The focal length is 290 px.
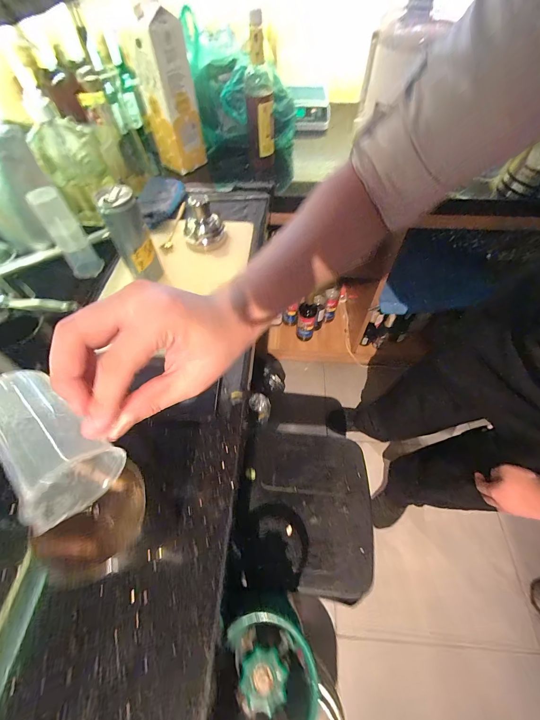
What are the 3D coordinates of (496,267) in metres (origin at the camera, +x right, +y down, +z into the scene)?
(0.792, -0.323, 1.005)

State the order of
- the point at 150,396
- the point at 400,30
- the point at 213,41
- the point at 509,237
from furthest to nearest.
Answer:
the point at 509,237, the point at 213,41, the point at 400,30, the point at 150,396

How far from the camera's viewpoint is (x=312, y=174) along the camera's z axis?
1245mm

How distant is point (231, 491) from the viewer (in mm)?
349

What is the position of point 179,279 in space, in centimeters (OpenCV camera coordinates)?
(-19.5, -17.5, 62.4)

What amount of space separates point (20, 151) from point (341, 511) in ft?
2.939

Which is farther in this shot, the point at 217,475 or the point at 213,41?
the point at 213,41

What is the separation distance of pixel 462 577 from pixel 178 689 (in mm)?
1088

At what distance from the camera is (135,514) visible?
285mm

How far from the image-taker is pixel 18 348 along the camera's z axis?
36.3 cm

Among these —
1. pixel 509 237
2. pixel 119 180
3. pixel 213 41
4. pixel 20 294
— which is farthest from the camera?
pixel 509 237

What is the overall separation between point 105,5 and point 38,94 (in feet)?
0.817

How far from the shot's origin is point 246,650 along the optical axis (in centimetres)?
43.6

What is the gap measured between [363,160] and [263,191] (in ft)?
1.502

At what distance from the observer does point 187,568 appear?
0.305 meters

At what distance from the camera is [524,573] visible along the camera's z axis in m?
0.953

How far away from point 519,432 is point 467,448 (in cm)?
24.0

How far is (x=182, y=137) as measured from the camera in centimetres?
70.1

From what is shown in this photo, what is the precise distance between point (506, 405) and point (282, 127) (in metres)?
0.842

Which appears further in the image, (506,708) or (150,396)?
(506,708)

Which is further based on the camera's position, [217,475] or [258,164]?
[258,164]

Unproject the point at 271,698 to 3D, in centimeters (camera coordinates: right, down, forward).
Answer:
(0.2, 40.9, 34.8)

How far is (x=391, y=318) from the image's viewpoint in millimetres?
1156
